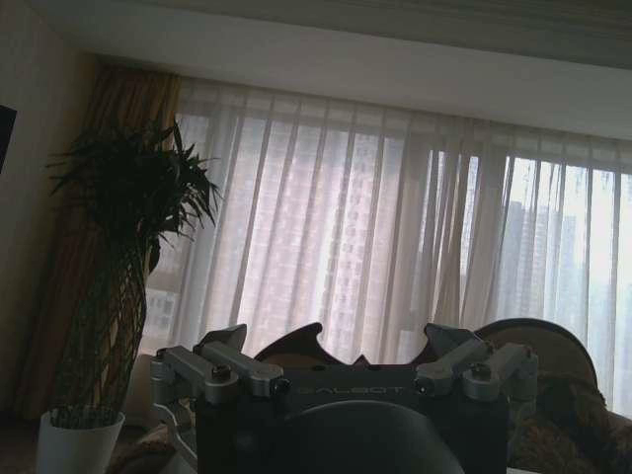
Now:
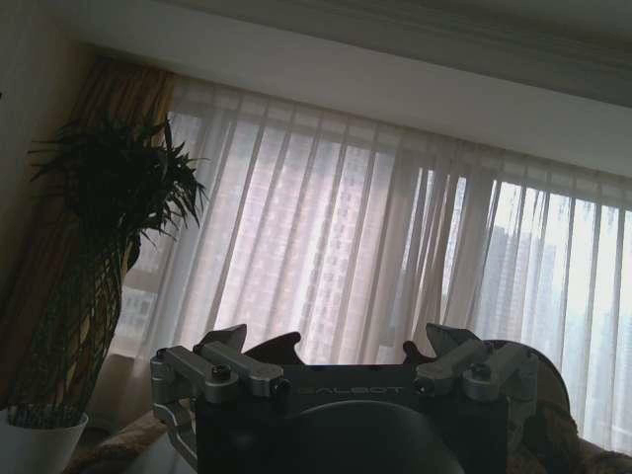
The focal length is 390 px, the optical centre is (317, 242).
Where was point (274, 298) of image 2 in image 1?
[293, 290]
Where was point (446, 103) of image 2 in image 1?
[453, 82]
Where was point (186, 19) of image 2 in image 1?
[185, 20]
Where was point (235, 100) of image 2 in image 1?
[241, 97]
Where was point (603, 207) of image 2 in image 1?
[623, 176]
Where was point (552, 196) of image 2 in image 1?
[568, 167]
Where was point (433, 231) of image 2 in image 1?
[447, 213]
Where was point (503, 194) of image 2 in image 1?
[517, 169]
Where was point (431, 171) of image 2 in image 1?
[441, 152]
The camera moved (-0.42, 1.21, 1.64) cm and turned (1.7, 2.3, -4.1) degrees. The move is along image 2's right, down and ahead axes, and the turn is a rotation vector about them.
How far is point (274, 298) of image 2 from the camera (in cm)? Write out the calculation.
Match in image 1: (293, 290)
Lens distortion: small
Without the rotation = (293, 290) rotated by (-1.7, -2.3, 4.1) degrees = (273, 300)
Shift in y = 300 − 298 = 2 px, too small to triangulate
Depth by eye ≈ 244.7 cm
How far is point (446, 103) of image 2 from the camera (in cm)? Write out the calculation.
Match in image 1: (453, 82)
Lens distortion: small
Without the rotation = (453, 82) rotated by (-1.7, -2.3, 4.1) degrees = (445, 107)
Shift in y = 107 − 103 = 4 px, too small to triangulate
Depth by eye ≈ 209.9 cm
